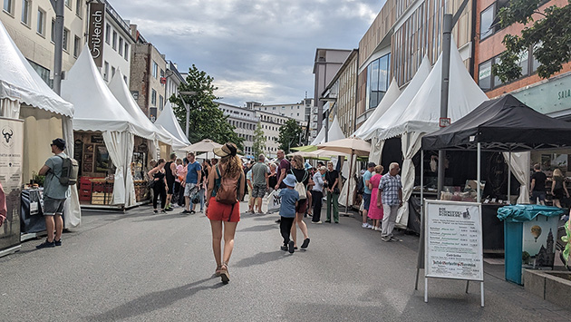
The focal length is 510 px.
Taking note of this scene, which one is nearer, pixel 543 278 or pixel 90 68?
pixel 543 278

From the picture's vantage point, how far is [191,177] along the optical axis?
623 inches

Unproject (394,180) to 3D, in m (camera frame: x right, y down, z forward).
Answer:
(2.46, 0.45, 11.45)

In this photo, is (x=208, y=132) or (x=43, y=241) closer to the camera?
(x=43, y=241)

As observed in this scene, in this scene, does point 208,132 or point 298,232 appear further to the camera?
point 208,132

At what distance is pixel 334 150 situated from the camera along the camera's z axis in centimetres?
1789

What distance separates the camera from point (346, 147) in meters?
16.8

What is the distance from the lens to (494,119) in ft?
27.8

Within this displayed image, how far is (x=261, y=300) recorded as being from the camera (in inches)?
225

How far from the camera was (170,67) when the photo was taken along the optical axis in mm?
66750

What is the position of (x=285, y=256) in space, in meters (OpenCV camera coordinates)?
(-0.01, 1.65, 8.82)

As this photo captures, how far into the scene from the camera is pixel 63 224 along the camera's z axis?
416 inches

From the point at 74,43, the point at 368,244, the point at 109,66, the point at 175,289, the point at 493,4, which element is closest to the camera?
the point at 175,289

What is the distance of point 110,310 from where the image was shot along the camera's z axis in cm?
514

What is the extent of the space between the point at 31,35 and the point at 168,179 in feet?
50.4

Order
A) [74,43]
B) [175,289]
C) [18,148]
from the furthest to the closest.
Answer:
[74,43] > [18,148] > [175,289]

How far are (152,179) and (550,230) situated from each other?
39.0ft

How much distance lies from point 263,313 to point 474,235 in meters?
2.90

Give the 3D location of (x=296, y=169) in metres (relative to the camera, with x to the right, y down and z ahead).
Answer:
(0.23, 0.17, 10.51)

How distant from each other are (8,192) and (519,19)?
9140 mm

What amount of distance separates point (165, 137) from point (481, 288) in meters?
16.1

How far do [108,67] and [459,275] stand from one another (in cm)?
3761

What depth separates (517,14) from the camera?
9008 mm
